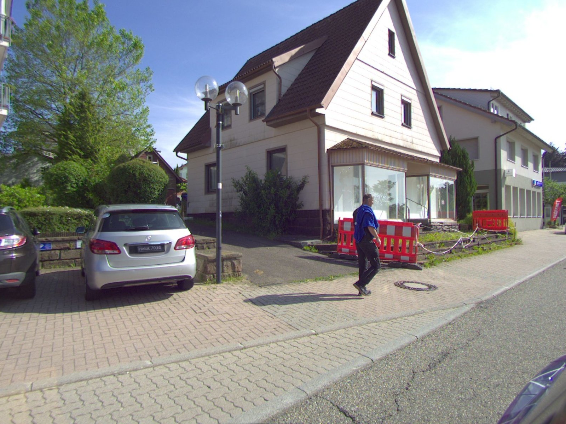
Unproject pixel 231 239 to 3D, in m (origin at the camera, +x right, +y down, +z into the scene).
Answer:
(-1.68, 0.87, 11.41)

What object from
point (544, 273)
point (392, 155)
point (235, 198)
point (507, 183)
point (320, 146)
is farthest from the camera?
point (507, 183)

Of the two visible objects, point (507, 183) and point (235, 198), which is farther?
point (507, 183)

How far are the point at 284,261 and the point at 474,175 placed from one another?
15.5 m

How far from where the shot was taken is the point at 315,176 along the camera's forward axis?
1215cm

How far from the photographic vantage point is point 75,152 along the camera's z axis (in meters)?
21.6

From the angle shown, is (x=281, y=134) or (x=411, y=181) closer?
(x=281, y=134)

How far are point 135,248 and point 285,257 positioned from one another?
476 cm

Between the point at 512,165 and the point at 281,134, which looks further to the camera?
the point at 512,165

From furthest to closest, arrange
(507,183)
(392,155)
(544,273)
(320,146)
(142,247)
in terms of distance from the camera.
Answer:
1. (507,183)
2. (392,155)
3. (320,146)
4. (544,273)
5. (142,247)

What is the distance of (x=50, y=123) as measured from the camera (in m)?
24.2

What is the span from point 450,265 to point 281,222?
18.0ft

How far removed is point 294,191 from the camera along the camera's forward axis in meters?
12.3

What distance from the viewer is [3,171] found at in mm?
26177

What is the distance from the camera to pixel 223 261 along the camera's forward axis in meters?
7.02

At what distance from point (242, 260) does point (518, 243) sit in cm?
1330

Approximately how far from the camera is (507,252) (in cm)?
1306

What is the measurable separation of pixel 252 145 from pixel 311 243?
5407 millimetres

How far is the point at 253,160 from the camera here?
14406mm

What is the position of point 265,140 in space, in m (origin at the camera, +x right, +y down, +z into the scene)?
(-0.71, -2.76, 13.92)

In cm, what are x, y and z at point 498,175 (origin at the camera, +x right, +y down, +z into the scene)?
(1326, -219, 2263)

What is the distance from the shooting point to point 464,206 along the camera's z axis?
20.0 meters

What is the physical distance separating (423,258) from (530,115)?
27.6m
